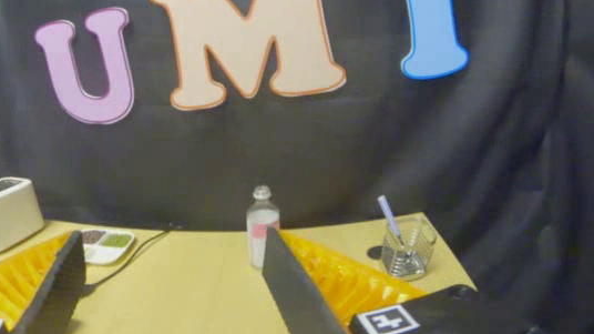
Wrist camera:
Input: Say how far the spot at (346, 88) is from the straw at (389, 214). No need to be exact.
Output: 0.29 m.
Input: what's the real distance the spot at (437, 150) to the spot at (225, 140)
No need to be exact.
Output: 0.47 m.
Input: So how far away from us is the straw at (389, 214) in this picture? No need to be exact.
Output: 0.61 m.
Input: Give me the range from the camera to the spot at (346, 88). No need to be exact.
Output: 0.69 m.
